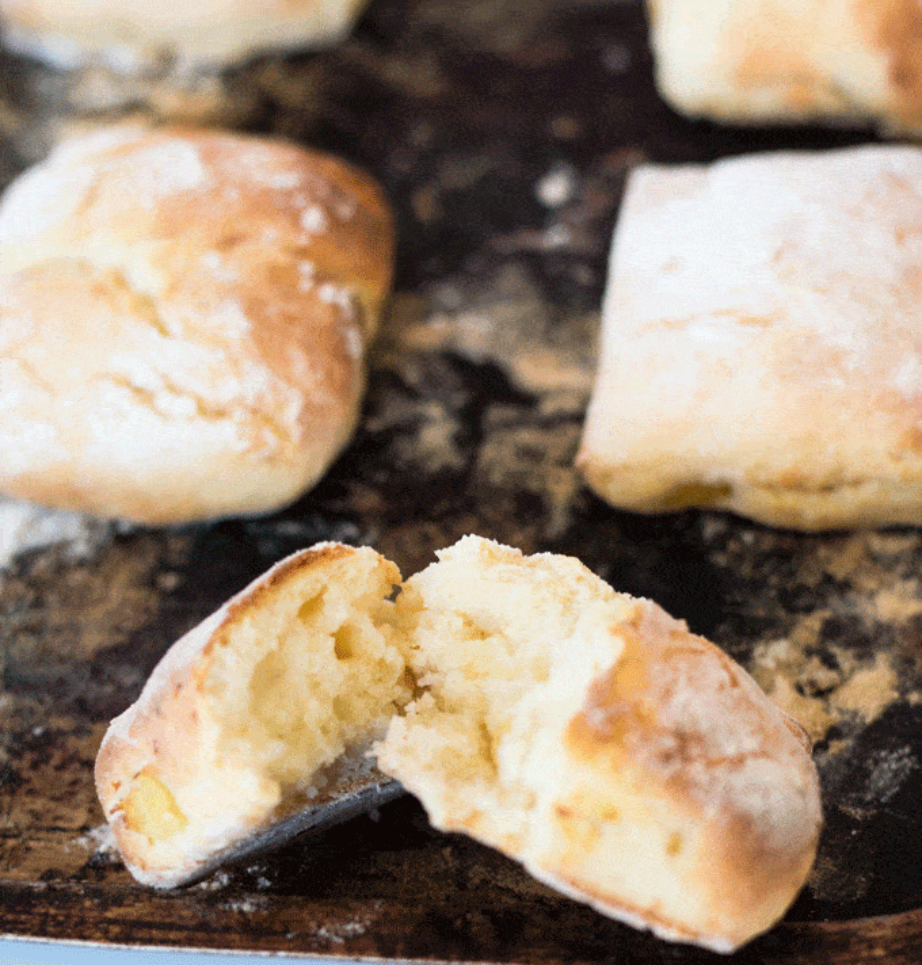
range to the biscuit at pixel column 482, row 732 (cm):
22.6
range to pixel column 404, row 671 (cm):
23.6
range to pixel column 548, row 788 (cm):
20.9
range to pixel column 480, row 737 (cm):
22.5
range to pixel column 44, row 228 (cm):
29.2
